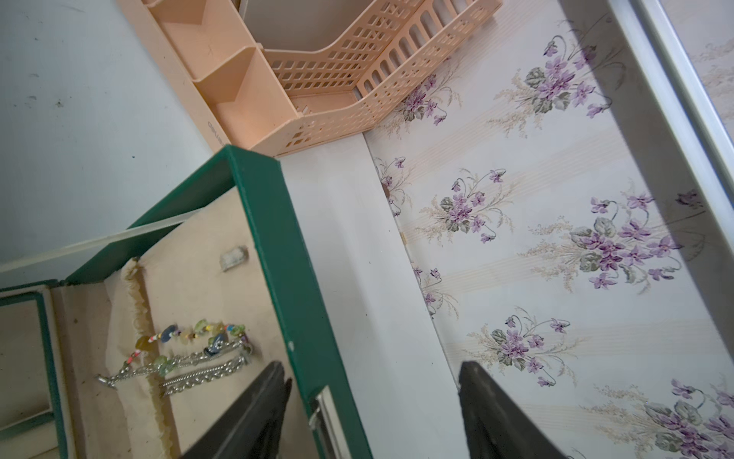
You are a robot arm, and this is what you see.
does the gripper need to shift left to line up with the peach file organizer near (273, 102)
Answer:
Yes.
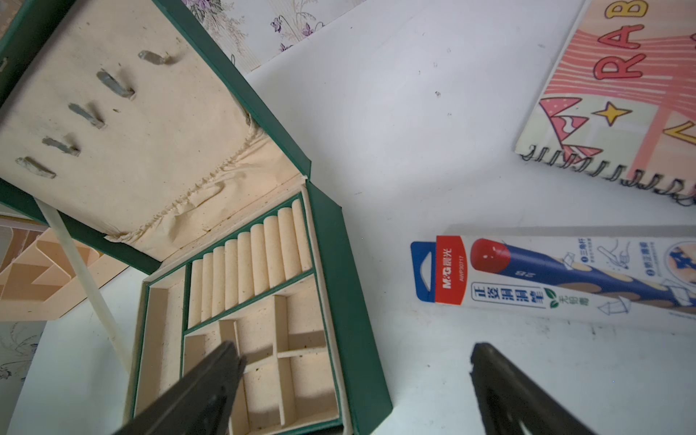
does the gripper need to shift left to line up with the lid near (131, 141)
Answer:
Yes.
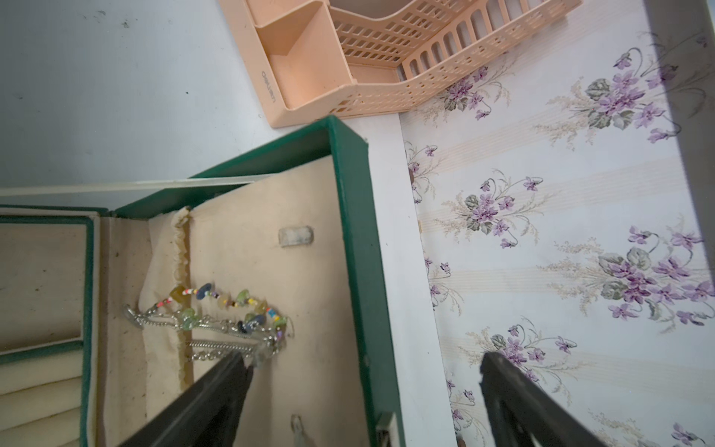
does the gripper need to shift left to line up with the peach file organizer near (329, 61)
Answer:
Yes.
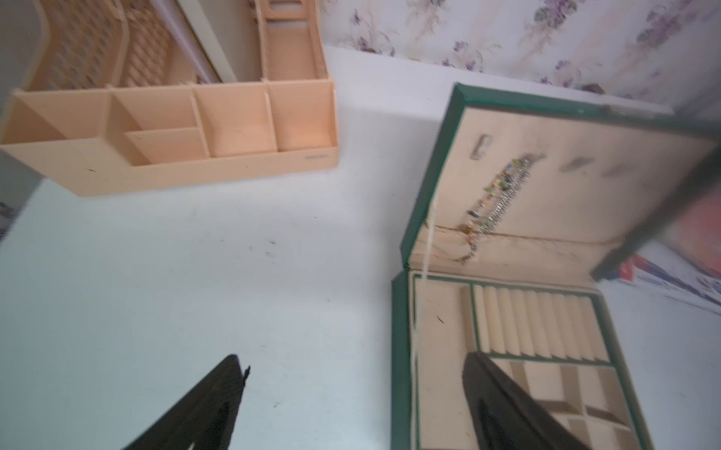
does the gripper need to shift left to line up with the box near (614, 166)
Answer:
No.
